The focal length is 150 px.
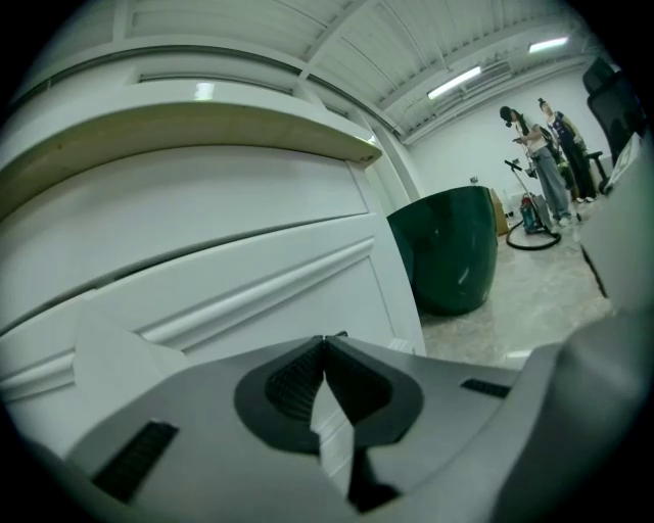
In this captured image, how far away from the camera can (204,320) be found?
7.3 centimetres

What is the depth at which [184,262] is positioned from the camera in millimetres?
74

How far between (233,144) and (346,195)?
0.466 feet

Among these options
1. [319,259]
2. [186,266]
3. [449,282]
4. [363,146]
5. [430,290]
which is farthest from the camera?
[430,290]

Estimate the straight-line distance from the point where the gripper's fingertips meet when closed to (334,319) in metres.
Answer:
0.036

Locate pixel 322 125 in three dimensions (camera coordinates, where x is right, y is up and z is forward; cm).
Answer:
(-0.4, 14.9, 13.7)

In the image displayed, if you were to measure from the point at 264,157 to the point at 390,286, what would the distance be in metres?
0.222

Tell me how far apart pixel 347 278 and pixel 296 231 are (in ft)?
0.240

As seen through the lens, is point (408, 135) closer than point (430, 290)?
No

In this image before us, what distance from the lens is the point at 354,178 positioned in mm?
220

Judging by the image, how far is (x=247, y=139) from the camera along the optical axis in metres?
0.114

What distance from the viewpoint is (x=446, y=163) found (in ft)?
8.838

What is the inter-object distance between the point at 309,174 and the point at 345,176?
2.88 inches

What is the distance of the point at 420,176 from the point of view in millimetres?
2976

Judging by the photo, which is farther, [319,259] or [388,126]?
[388,126]

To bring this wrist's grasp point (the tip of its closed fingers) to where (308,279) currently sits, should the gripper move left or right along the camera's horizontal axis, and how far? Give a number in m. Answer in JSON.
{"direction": "left", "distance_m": 0.024}

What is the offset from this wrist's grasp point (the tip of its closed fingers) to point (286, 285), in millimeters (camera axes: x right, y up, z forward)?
(-41, 33, 14)

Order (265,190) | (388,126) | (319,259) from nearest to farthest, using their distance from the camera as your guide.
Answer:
(265,190) → (319,259) → (388,126)

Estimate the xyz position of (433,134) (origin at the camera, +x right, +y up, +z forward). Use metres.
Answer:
(2.566, 3.024, 2.611)

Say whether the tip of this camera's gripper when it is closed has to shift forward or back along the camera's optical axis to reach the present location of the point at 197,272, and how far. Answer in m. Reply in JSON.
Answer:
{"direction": "back", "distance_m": 0.033}

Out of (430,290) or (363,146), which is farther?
(430,290)

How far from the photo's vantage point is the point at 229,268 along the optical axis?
89mm

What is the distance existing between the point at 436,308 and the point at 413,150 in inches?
159.79

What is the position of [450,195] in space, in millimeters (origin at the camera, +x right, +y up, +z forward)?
(454, 239, 452)

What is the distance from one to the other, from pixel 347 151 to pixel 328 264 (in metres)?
0.178

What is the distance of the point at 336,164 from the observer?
0.201m

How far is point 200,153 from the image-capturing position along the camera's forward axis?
0.089 m
